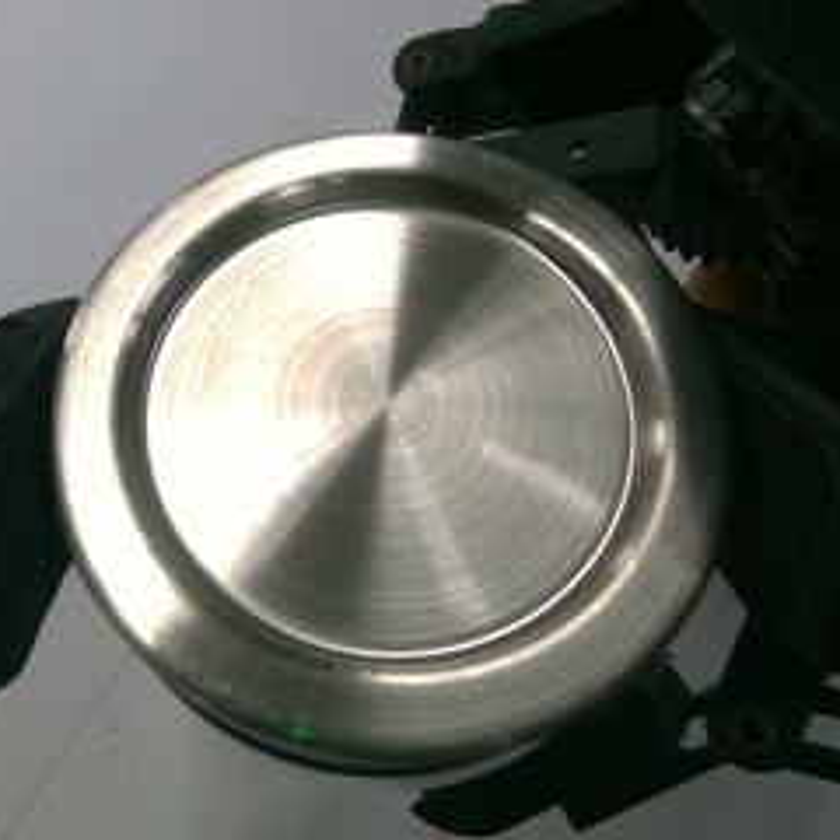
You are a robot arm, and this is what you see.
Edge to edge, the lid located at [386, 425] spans seven centimetres.
